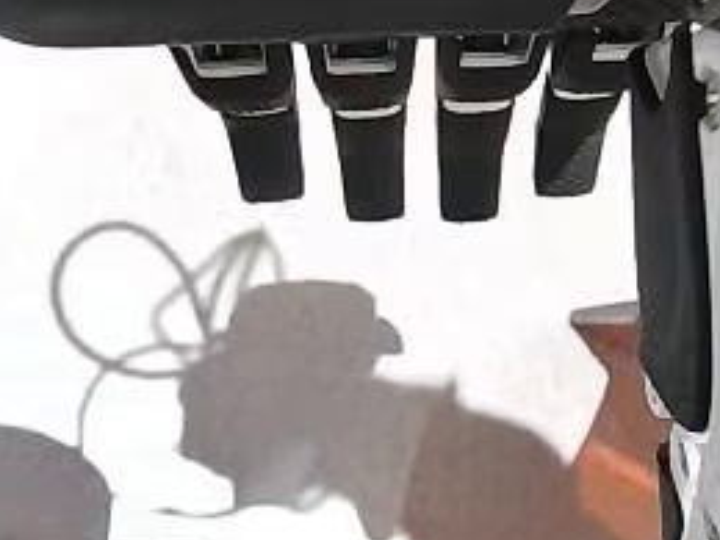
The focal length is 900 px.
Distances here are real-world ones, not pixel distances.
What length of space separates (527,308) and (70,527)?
308mm

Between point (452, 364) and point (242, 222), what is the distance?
162 mm

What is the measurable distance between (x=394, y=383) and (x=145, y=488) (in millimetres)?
159

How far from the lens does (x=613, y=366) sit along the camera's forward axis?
58.5 cm

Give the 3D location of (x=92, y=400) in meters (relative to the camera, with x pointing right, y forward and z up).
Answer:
(-0.154, 0.525, -0.076)

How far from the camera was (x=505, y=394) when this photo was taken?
568mm

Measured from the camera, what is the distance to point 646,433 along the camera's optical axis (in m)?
0.577

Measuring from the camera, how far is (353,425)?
54.6 centimetres

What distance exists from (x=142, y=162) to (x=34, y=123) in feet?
0.224

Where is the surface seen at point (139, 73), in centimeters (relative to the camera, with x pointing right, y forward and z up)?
(-14.1, 58.1, 12.6)

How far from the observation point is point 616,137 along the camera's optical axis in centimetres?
62.9

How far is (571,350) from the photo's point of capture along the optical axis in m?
0.584

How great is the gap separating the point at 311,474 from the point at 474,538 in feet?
0.356

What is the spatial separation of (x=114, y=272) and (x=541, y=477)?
0.964 ft

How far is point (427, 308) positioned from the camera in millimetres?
573

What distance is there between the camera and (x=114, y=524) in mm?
510

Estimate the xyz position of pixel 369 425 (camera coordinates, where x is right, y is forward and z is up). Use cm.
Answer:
(0.6, 54.8, -9.6)

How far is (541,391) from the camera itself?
572mm
